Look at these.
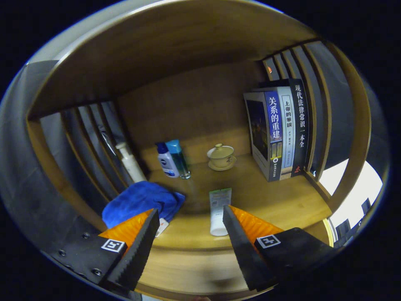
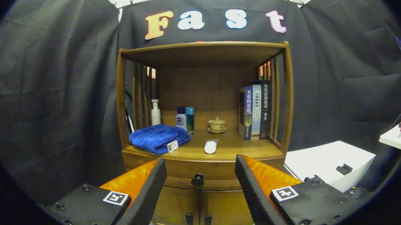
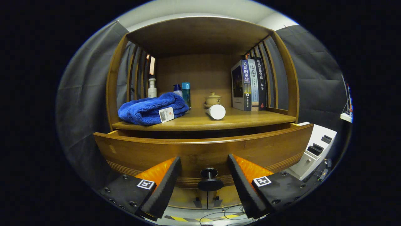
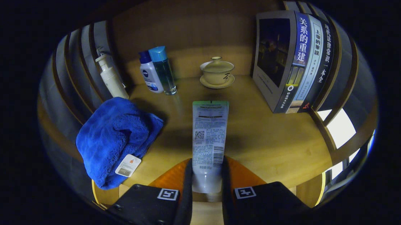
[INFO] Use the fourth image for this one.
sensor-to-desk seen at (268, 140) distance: 6.9 inches
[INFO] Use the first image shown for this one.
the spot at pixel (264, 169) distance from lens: 14.1 inches
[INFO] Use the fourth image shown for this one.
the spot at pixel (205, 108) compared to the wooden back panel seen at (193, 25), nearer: The spot at pixel (205, 108)
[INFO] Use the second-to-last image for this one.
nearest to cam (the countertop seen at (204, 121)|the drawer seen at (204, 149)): The drawer
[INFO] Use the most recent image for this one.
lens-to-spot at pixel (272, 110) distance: 8.8 inches
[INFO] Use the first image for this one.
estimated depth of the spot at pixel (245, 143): 19.2 inches
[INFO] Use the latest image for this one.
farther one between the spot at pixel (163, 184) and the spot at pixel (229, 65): The spot at pixel (229, 65)
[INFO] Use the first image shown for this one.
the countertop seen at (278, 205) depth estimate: 9.7 inches
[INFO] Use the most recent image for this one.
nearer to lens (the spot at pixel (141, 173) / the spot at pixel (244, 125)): The spot at pixel (141, 173)
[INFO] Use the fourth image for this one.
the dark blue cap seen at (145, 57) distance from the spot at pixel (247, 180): 12.9 inches
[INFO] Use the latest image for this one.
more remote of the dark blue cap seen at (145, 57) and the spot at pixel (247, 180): The dark blue cap seen at (145, 57)
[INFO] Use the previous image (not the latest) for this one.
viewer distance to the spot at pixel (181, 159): 5.9 inches
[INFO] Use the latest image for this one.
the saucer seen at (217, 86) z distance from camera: 11.4 inches
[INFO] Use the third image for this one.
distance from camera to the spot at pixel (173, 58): 20.5 inches
